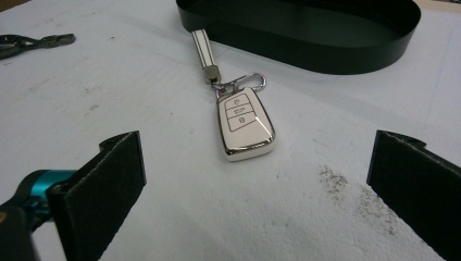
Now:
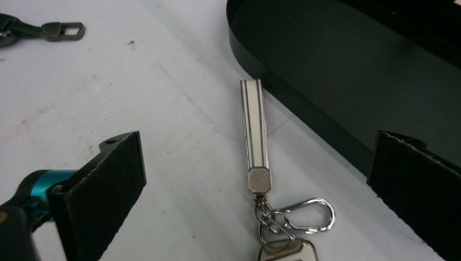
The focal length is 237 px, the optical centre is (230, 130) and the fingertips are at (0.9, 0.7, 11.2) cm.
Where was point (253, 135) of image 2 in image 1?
[204, 53]
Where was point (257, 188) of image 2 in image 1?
[210, 76]
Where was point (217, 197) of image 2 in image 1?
[185, 92]
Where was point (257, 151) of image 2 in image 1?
[207, 60]
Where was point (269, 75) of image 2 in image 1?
[211, 25]
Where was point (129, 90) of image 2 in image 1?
[114, 58]
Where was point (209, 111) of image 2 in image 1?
[173, 56]
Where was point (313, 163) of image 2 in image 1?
[247, 63]
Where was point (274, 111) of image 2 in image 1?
[217, 48]
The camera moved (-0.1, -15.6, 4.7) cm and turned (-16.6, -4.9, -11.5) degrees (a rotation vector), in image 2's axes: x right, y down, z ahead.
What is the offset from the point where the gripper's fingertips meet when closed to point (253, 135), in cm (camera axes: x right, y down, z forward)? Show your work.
Same point in image 1: (204, 53)
Lens distortion: small
Without the rotation = (204, 53) rotated by (16.6, 4.9, 11.5) degrees = (248, -35)
Disparity in y = -35 - 135 = -170 px
Pixels from centre = -35 - 130 = -165 px
Depth = (focal length * move down - pixels from centre * move ahead) / disparity = (237 * (-15.6) - (-165) * 4.7) / (-170) = (-3697.2 - (-775.5)) / (-170) = -2921.7 / (-170) = 17.2 cm
Right of the camera = (x - centre x) * depth / focal length = (253 - 230) * 17.2 / 237 = 1.7 cm
Down from the camera = (y - centre y) * depth / focal length = (135 - 130) * 17.2 / 237 = 0.4 cm
From the fingertips = (right, down, depth) - fingertips = (1.7, 0.4, 17.2) - (0.9, 0.7, 11.2) = (0.8, -0.3, 6.0) cm
Between the fingers? no
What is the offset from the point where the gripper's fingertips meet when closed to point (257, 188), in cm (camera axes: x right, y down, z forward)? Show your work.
Same point in image 1: (210, 76)
Lens distortion: small
Without the rotation = (210, 76) rotated by (16.6, 4.9, 11.5) degrees = (249, -4)
Disparity in y = -4 - 188 = -192 px
Pixels from centre = -4 - 130 = -134 px
Depth = (focal length * move down - pixels from centre * move ahead) / disparity = (237 * (-15.6) - (-134) * 4.7) / (-192) = (-3697.2 - (-629.8)) / (-192) = -3067.4 / (-192) = 16.0 cm
Right of the camera = (x - centre x) * depth / focal length = (257 - 230) * 16.0 / 237 = 1.8 cm
Down from the camera = (y - centre y) * depth / focal length = (188 - 130) * 16.0 / 237 = 3.9 cm
From the fingertips = (right, down, depth) - fingertips = (1.8, 3.9, 16.0) - (0.9, 0.7, 11.2) = (0.9, 3.2, 4.8) cm
Between the fingers? no
